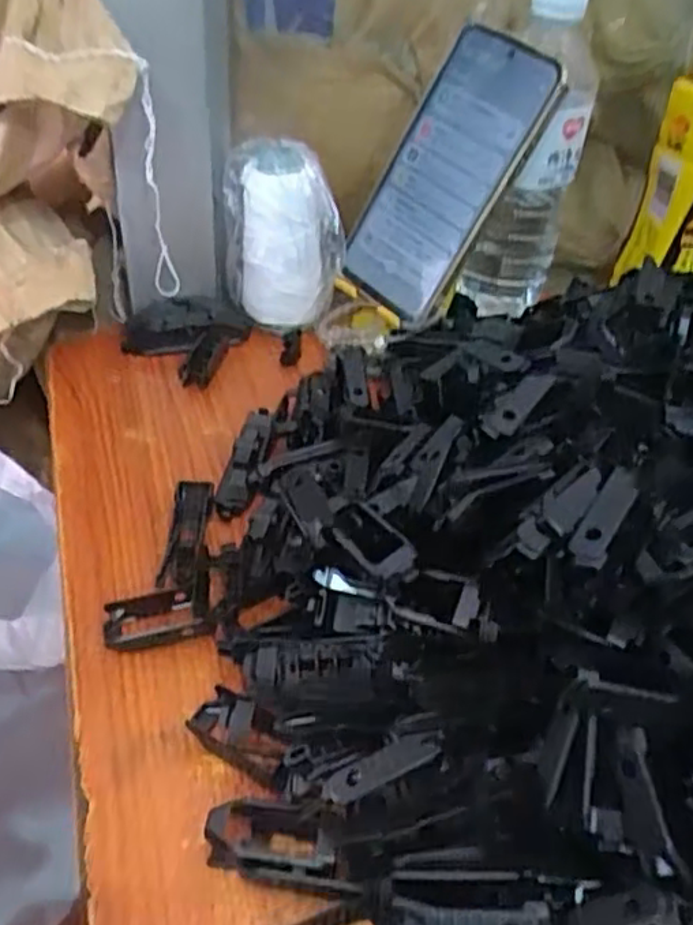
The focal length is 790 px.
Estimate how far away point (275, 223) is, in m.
0.488
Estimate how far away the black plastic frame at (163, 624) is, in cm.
35.1
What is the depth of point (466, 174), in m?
0.476
